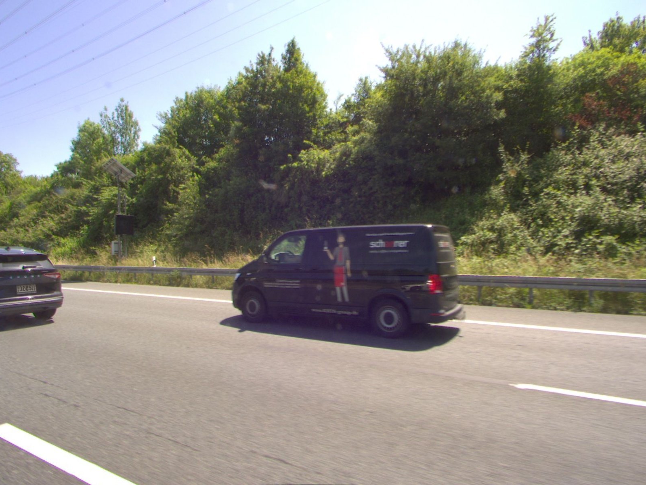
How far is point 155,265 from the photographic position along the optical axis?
61.6 ft

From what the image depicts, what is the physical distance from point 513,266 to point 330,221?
9784 millimetres

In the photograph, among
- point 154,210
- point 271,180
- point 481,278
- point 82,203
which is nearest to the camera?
point 481,278

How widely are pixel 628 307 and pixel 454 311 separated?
21.5 feet

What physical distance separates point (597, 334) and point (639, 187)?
9.93 m

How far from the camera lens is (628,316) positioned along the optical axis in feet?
31.4

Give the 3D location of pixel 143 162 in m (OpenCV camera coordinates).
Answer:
(-14.63, -6.22, 31.74)

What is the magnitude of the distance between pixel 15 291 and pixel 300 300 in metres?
5.63

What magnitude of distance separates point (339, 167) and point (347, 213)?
3.06 meters

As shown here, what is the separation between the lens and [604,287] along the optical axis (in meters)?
10.3

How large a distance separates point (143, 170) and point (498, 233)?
26.1m

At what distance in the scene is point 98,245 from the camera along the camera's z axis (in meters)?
27.0

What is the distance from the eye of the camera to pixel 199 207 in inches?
1006

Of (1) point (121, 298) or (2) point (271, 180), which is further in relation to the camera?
(2) point (271, 180)

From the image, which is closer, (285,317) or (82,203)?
(285,317)

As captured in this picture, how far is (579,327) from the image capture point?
26.3 feet

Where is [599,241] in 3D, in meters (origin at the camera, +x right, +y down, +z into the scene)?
(9.16, -0.05, 13.58)

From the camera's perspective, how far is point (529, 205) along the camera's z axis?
54.3 feet

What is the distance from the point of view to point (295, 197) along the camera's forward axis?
21.6 m

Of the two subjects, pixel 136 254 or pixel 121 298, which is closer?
pixel 121 298

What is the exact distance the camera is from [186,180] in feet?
89.9

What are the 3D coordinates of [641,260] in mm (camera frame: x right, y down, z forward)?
(8069, 438, 10410)

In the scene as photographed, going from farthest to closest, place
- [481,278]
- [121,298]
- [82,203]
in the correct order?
[82,203]
[121,298]
[481,278]
